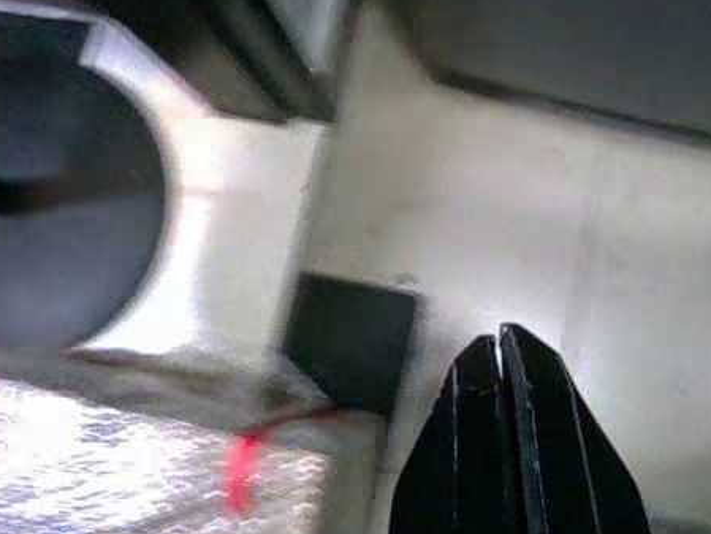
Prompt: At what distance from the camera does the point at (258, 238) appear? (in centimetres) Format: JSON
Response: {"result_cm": 63.7}

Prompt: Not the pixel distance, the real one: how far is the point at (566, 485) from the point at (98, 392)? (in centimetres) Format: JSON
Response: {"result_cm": 40.4}

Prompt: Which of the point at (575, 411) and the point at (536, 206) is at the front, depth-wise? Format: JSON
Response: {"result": "point at (575, 411)"}

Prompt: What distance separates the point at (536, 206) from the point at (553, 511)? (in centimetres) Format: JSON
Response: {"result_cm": 63.9}

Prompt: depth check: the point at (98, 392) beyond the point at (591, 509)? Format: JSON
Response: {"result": true}

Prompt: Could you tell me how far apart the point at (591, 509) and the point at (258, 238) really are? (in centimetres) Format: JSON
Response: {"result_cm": 58.3}

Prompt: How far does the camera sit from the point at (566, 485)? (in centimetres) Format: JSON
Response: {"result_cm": 7.1}

